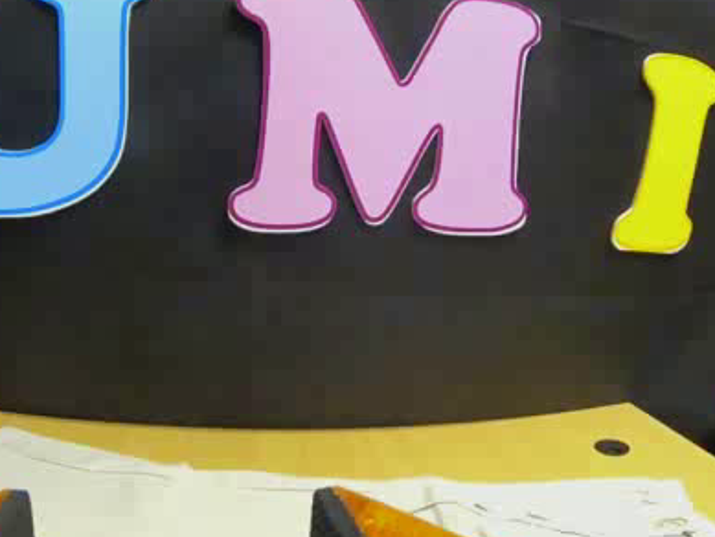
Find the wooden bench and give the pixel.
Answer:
[657, 462]

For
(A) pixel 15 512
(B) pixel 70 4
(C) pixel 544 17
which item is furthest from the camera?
(C) pixel 544 17

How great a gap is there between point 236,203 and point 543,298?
43.4 centimetres

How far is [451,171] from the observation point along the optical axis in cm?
66.0

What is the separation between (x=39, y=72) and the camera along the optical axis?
502 millimetres

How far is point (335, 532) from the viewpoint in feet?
0.459

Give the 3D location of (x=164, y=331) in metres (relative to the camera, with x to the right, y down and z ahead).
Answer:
(-0.218, 0.085, 0.644)

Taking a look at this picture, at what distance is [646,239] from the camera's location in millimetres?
805

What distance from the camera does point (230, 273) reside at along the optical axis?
2.095ft

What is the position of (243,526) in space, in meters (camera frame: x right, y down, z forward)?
(-0.097, 0.300, 0.540)

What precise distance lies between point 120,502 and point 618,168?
0.766 m

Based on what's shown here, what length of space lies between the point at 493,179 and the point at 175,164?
0.366 metres

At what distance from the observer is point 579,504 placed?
0.621m

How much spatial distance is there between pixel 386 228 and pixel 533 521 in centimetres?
41.7

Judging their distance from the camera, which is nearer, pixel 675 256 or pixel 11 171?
pixel 11 171

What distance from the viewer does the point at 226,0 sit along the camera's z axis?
0.544 meters

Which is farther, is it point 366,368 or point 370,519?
point 366,368

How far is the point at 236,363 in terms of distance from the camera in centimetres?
68.2
